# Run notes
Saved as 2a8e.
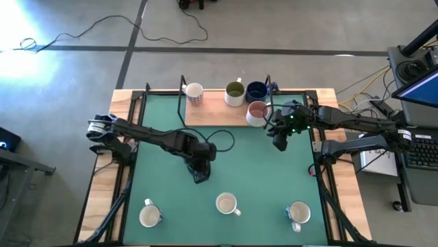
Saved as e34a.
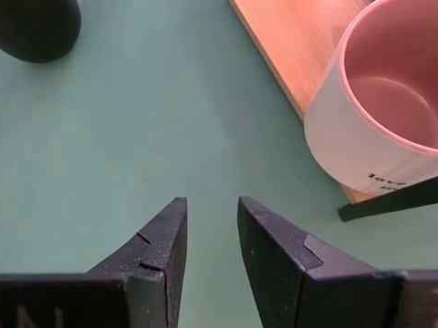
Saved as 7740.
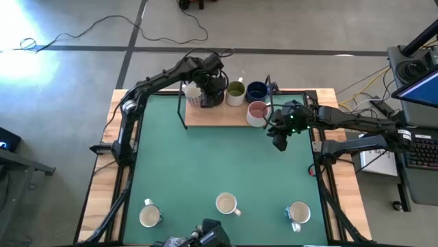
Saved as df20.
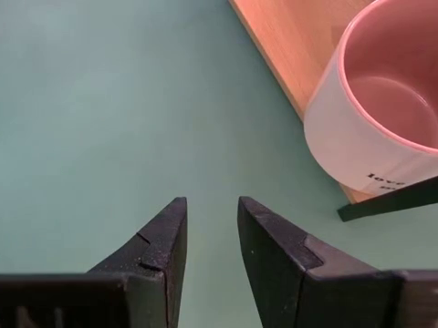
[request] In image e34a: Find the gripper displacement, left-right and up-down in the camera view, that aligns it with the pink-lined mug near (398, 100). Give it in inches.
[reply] 5.6 inches right and 0.9 inches up.
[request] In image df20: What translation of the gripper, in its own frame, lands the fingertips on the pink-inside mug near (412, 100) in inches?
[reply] Travel 5.9 inches right, 0.9 inches up and 4.8 inches forward.
